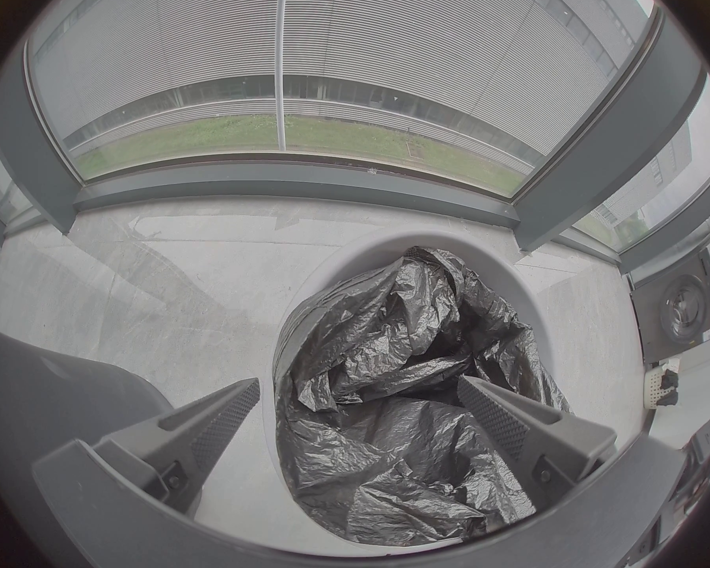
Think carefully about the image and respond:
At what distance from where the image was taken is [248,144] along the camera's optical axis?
0.347m

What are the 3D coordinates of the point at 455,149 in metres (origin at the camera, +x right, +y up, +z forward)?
(0.230, 0.306, 0.384)

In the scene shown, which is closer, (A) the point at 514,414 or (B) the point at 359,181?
(A) the point at 514,414

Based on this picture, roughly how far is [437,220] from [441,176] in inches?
4.54

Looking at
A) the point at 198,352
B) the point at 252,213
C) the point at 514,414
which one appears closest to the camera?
the point at 514,414

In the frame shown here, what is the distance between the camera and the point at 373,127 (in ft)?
1.111

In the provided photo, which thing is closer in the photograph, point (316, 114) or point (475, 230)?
point (316, 114)

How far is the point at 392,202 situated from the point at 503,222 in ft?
1.158

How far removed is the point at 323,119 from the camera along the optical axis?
320 mm

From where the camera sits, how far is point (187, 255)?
32.7cm

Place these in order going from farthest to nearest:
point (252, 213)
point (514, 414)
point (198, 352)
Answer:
point (252, 213)
point (198, 352)
point (514, 414)

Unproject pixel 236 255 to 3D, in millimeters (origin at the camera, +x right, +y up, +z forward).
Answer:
(-219, 53, 347)

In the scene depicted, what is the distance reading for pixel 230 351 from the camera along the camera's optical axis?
29.0 cm

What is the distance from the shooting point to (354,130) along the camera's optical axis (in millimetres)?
344

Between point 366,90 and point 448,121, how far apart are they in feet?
0.588

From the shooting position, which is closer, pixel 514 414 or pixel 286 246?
pixel 514 414

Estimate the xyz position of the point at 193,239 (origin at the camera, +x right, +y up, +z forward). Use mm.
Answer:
(-324, 87, 340)

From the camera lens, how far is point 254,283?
336 millimetres

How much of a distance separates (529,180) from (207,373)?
0.872 metres

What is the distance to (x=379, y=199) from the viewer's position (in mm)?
431

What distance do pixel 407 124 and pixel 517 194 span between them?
0.422m

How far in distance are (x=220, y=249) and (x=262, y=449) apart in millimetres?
351

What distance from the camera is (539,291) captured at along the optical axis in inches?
18.55
